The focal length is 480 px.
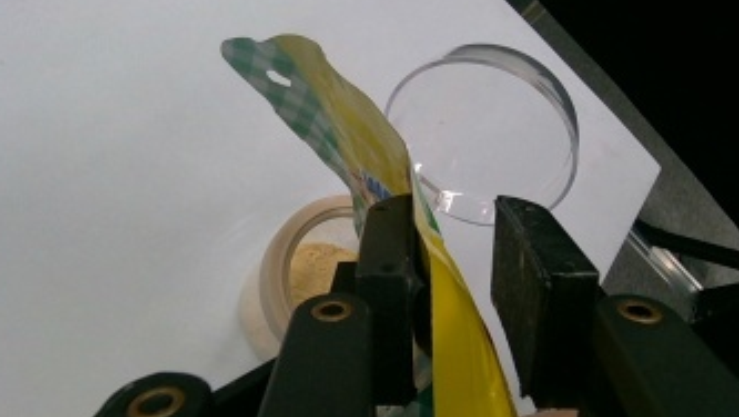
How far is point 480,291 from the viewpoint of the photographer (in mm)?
341

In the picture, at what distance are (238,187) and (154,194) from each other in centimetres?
4.7

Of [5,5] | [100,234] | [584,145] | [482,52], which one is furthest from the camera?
[584,145]

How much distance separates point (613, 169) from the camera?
0.427 m

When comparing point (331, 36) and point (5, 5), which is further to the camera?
point (331, 36)

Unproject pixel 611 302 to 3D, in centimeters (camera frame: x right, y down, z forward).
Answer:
(3.9, 1.5, 7.3)

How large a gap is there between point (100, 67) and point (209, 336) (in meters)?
0.171

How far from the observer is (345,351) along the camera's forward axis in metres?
0.065

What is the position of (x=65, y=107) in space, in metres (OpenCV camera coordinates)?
(-0.170, -0.056, 0.286)

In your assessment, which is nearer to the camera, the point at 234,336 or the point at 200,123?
the point at 234,336

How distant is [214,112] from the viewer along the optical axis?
0.315 meters

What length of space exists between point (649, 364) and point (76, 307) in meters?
0.271

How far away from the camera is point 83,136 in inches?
11.17

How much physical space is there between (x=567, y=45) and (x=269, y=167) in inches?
45.16

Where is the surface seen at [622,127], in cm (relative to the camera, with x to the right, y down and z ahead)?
(24.3, -7.8, 44.8)

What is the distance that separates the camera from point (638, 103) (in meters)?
1.186

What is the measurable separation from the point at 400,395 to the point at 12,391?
239 mm

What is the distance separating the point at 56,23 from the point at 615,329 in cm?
34.3

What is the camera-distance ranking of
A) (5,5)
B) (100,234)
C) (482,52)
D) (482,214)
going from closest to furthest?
1. (482,52)
2. (482,214)
3. (100,234)
4. (5,5)

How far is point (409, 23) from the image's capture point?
39.7cm

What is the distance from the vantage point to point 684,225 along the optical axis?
141.7 centimetres

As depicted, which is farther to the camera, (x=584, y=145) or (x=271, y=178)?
(x=584, y=145)

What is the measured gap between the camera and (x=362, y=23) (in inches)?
14.99
